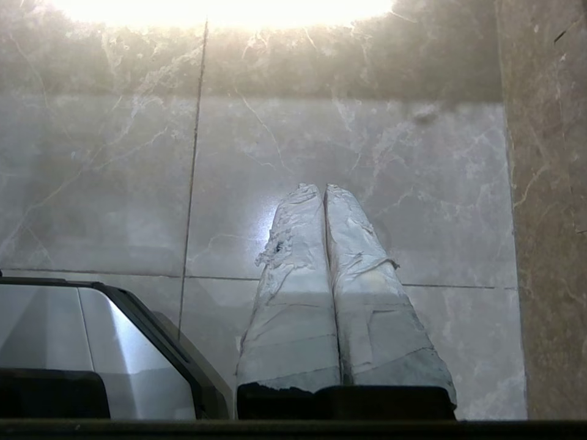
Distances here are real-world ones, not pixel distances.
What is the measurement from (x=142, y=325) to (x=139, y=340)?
16mm

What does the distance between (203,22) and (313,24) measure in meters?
0.21

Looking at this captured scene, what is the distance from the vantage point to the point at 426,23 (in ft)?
2.42

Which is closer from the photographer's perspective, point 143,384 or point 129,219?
point 143,384

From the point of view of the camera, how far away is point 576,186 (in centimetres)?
51.5

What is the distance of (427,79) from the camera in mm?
713

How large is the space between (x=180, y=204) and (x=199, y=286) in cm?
14.2

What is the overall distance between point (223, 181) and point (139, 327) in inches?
12.42

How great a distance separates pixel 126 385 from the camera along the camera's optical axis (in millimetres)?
389

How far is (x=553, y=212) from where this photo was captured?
558mm

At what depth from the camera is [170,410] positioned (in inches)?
15.56

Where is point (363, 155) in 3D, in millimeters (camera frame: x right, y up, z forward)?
(121, 112, 680)

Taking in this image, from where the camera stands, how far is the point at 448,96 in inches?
27.77

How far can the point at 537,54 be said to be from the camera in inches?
23.94

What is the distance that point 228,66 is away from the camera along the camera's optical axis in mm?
711

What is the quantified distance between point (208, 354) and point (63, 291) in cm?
28.0

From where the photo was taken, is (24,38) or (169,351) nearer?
(169,351)

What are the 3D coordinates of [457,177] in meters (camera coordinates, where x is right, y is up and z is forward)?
(0.281, 0.073, 0.673)

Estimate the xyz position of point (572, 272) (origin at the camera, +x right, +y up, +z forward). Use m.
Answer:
(0.373, -0.071, 0.520)

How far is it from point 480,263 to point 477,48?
402mm

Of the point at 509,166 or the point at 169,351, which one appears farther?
the point at 509,166
